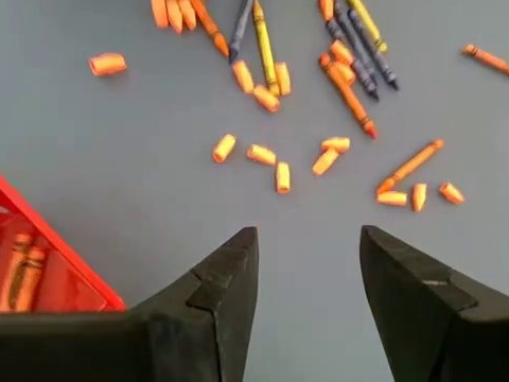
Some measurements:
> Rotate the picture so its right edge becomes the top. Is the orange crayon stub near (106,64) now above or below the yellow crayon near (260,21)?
Below
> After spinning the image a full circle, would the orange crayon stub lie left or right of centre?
Left
